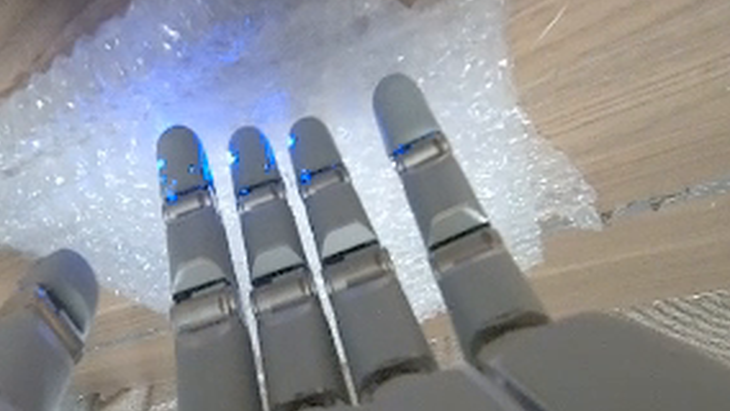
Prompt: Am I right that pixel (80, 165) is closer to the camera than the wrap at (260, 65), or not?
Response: No.

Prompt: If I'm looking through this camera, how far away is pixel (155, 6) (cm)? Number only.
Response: 15

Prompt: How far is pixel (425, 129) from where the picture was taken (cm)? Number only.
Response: 14

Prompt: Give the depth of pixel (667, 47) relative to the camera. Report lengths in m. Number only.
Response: 0.21

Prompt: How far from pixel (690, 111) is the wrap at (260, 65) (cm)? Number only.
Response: 18

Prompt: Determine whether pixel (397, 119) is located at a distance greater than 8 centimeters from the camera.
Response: Yes.

